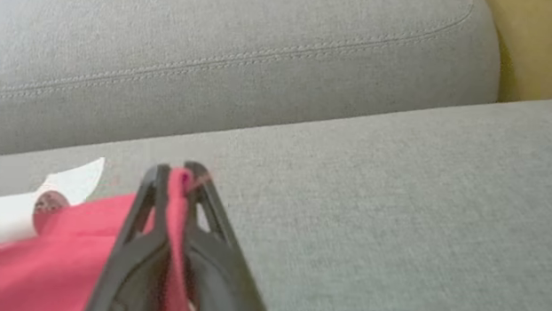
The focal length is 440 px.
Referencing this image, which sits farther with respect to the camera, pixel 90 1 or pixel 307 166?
pixel 90 1

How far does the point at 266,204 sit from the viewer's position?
0.793 ft

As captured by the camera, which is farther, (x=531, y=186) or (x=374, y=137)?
(x=374, y=137)

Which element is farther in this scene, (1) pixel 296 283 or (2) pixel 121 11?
(2) pixel 121 11

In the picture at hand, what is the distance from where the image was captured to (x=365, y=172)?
0.261 meters

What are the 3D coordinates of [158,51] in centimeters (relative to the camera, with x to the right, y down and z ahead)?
(-10.7, -9.6, 39.2)

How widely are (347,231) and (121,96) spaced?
258 millimetres

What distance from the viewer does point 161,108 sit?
1.304 feet

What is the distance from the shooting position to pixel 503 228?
23.3 centimetres

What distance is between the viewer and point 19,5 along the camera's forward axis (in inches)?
17.25

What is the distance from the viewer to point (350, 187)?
25.3cm

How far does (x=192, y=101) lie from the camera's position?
15.68 inches

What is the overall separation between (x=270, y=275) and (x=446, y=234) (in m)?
0.086

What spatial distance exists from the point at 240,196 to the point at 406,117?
0.131 m

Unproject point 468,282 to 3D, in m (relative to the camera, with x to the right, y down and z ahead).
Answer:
(0.080, 0.054, 0.211)

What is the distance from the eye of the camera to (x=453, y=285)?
0.210m

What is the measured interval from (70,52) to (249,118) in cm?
18.6

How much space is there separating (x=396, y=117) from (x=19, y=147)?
346 millimetres

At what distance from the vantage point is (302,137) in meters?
0.294

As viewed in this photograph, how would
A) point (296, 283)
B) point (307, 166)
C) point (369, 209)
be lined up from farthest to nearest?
point (307, 166), point (369, 209), point (296, 283)

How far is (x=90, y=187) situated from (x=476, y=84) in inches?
13.81

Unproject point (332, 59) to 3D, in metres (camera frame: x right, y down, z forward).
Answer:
(0.047, -0.083, 0.399)

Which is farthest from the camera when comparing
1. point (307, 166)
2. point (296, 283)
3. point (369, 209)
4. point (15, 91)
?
point (15, 91)
